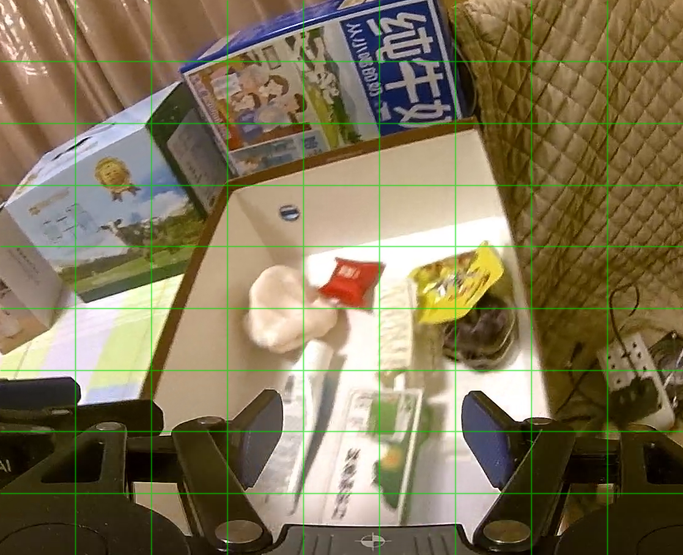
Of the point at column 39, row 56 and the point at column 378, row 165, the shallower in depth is the point at column 378, row 165.
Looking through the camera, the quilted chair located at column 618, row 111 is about 45.9 cm away.
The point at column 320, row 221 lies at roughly 46.2 cm from the camera.
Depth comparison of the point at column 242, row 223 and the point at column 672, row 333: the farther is the point at column 672, row 333.
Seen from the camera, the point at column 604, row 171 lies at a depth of 50.8 cm.
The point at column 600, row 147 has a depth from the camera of 48.7 cm.
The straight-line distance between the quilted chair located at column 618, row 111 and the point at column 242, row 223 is 45.8 cm.
